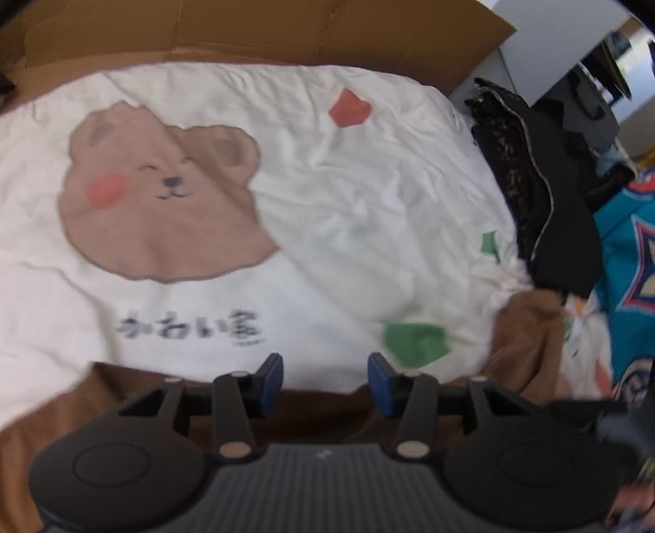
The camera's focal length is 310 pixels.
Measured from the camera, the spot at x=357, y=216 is 0.275 meters away.
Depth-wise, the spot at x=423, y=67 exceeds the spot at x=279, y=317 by 0.144 meters.
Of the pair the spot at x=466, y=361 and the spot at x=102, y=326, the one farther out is the spot at x=466, y=361.
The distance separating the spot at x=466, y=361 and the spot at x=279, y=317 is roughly 0.184 meters.
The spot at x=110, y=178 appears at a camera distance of 0.198 meters.
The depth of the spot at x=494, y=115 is 0.351 meters.
